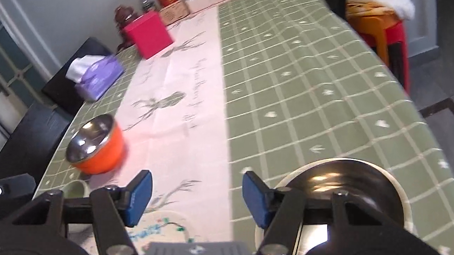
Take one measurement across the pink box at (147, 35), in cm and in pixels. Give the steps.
True size ≈ 11.3 cm
Edge pixels: (135, 43), (164, 25)
Apparent size = √((164 - 135)² + (43 - 25)²) = 34 px
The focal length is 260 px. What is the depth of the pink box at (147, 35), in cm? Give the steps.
Depth = focal length × true size / apparent size = 260 × 11.3 / 34 = 86.4 cm
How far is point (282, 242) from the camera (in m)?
0.06
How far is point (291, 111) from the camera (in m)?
0.39
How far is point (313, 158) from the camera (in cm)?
30.7
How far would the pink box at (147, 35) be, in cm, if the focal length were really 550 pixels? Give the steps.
Depth = focal length × true size / apparent size = 550 × 11.3 / 34 = 182.8 cm
